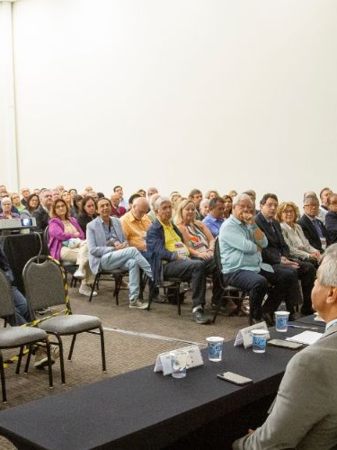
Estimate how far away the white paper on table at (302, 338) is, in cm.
276.4
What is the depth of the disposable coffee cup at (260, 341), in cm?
255.3
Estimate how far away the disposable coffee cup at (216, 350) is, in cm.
239.6
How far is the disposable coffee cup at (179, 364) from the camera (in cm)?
221.7
